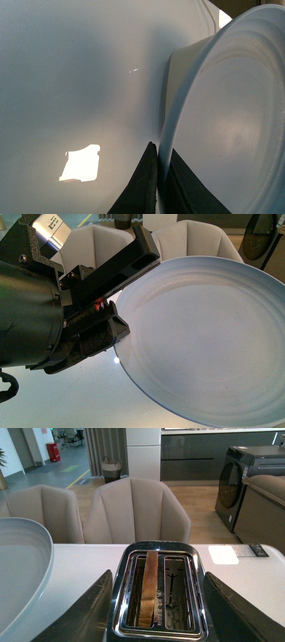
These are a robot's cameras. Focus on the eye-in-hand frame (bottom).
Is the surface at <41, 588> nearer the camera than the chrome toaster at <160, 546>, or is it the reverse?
Pretty sure it's the surface at <41, 588>.
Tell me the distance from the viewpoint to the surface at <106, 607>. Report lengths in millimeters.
87 mm.
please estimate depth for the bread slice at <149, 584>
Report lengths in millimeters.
Its depth is about 242 mm.
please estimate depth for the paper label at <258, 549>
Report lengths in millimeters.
657 mm.
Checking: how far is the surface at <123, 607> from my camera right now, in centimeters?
I'd say 25.4 cm.
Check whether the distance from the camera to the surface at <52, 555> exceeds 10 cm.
yes
